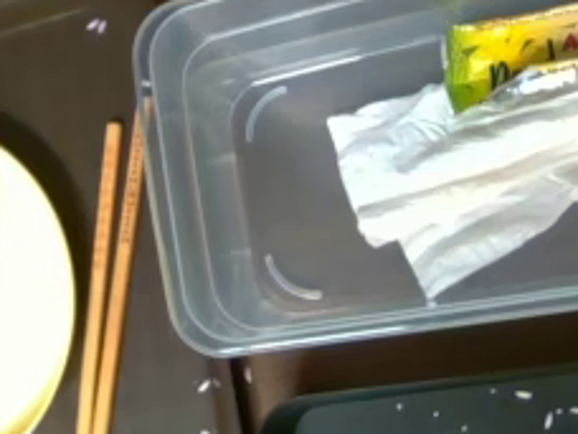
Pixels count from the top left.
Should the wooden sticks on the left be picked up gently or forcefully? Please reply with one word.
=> Gently
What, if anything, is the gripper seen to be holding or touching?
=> Nothing; no gripper is visible
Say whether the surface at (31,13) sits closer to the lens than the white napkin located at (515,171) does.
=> no
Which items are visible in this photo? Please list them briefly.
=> Clear plastic container, crumpled white tissue, yellow-green wrapper, wooden chopsticks, pale round object, black object
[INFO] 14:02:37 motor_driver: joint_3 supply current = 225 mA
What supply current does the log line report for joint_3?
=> The log line reports a supply current of 225 mA for joint_3.
